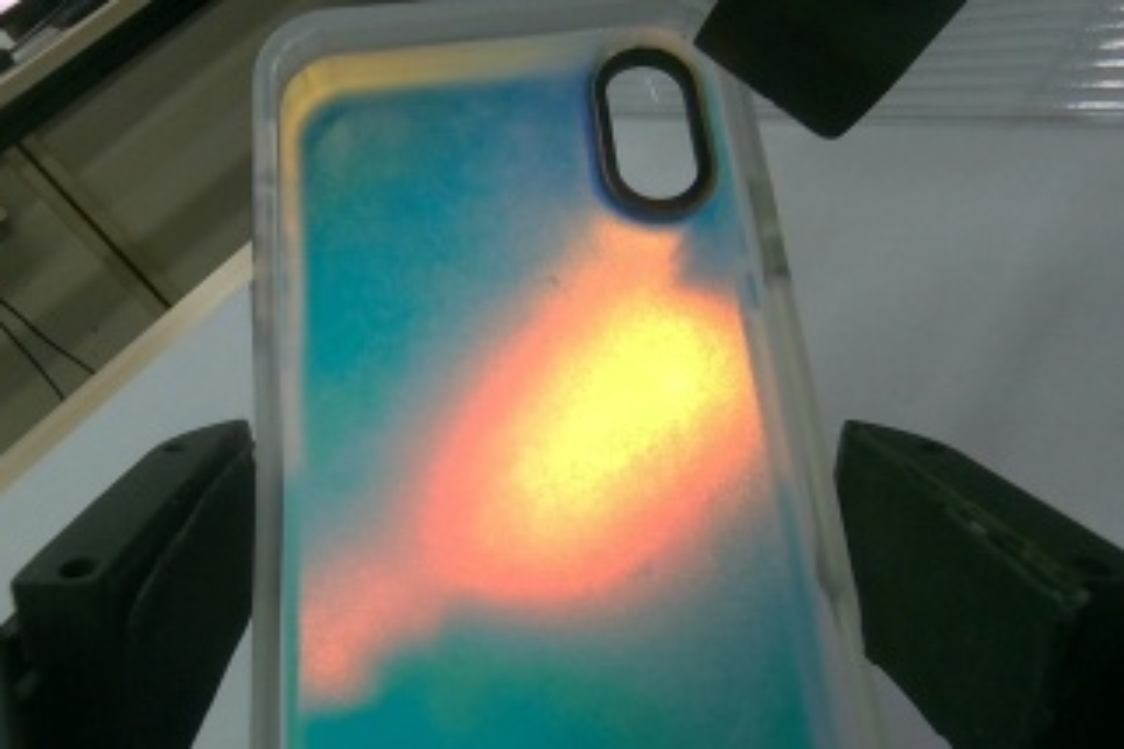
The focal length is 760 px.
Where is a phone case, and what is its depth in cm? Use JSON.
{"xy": [554, 666], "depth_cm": 8.3}
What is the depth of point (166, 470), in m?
0.08
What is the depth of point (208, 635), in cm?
8.0
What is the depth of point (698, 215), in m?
0.10
